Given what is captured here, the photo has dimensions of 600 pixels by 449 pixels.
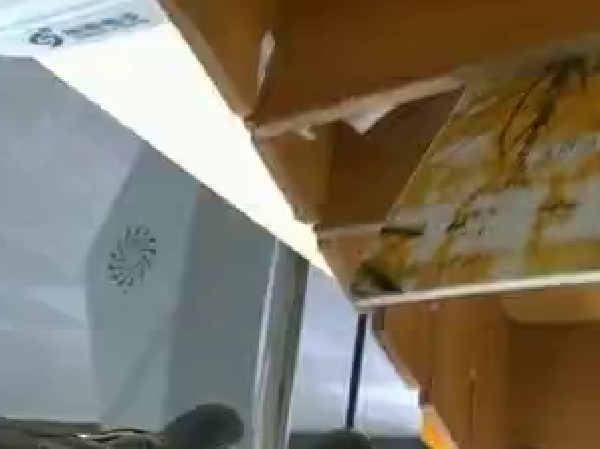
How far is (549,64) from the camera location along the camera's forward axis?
0.115m

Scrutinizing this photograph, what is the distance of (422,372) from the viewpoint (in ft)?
0.591

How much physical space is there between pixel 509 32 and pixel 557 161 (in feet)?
0.105

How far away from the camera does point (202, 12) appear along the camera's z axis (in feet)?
0.445

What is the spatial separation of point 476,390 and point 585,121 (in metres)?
0.118

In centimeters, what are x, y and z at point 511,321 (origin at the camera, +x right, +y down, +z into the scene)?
(5.6, 2.6, 22.6)

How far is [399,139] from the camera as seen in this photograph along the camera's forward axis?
0.153 meters

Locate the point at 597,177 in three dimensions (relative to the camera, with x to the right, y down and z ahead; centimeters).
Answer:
(3.0, -0.5, 8.7)

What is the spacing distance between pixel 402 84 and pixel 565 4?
2.5 cm

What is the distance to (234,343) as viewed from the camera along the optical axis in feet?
3.809

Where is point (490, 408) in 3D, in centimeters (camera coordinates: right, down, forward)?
(4.7, 4.6, 21.0)

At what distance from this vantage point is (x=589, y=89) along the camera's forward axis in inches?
4.08

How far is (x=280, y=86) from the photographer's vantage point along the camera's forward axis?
14.2cm

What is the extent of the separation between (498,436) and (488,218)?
0.137 meters

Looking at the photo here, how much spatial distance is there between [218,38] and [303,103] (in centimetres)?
1.7

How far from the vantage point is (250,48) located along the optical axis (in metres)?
0.143

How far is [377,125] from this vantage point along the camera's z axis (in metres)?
0.157

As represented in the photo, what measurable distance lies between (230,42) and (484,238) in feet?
0.223
